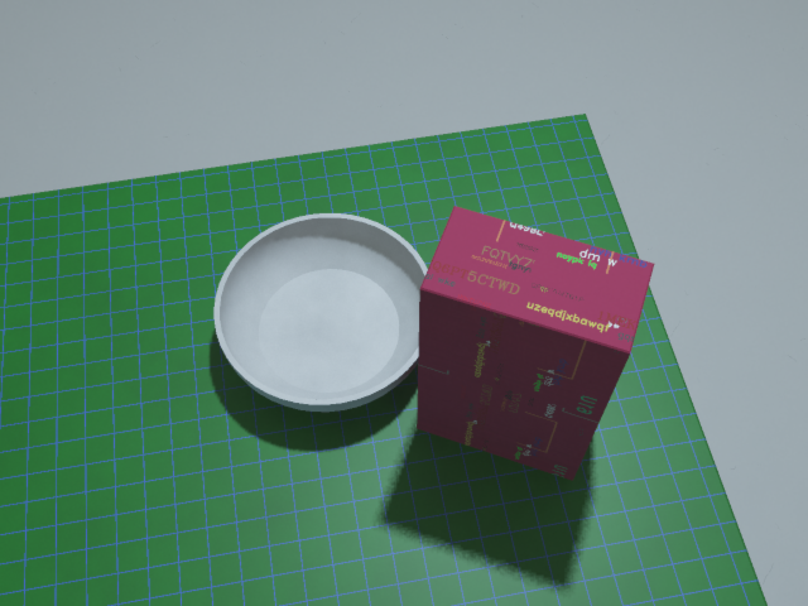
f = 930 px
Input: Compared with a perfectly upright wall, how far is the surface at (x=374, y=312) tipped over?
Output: About 90 deg
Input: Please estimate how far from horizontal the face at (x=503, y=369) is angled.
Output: About 90 deg
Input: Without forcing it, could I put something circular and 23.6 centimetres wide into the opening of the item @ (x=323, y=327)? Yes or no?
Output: No
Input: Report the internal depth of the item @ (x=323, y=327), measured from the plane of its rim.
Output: About 3.3 centimetres
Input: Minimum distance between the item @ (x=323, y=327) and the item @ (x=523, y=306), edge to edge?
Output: About 0.8 centimetres
